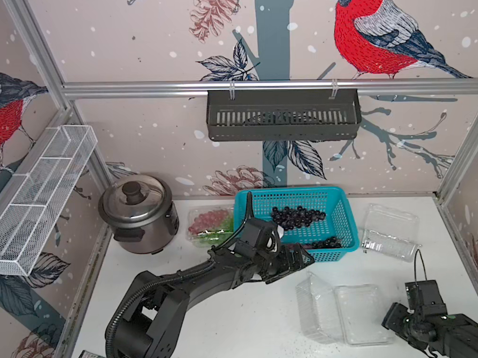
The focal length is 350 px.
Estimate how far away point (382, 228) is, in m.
1.151
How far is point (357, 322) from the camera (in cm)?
93.1
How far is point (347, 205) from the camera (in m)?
1.074
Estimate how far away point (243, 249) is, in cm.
75.8
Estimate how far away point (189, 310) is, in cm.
58.1
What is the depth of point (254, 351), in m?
0.884
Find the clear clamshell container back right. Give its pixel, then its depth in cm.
(391, 233), 113.4 cm
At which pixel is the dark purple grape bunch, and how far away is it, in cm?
(288, 218), 112.9 cm
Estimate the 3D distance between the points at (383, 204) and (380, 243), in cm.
27.7
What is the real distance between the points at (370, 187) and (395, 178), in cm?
9.1
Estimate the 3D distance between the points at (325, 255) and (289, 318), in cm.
20.8
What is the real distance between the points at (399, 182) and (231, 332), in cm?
78.1
